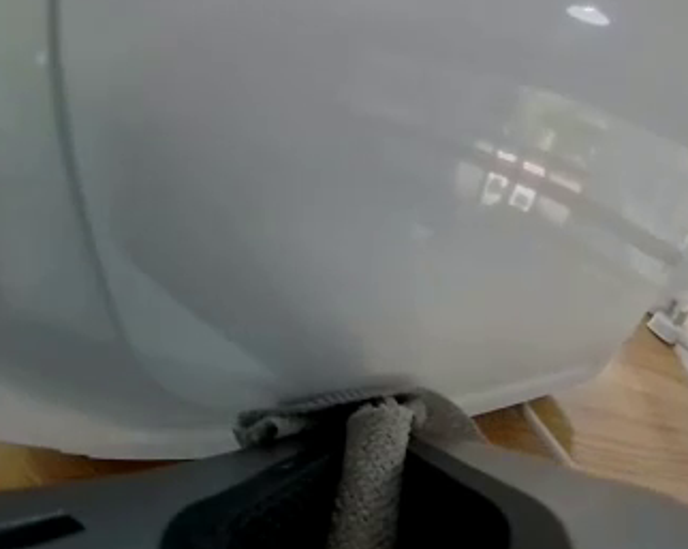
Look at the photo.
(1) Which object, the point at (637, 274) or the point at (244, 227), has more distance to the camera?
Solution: The point at (637, 274).
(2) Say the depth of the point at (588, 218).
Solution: 3.4 inches.
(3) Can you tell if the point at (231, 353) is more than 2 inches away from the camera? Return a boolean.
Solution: True
